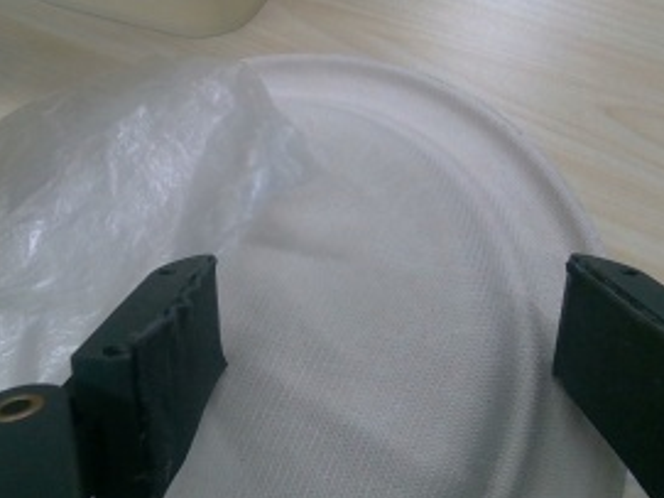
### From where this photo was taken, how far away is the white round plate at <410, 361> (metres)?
roughly 0.134 m

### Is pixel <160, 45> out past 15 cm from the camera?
yes

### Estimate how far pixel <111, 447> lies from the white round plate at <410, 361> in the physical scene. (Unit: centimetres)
roughly 8.0 cm

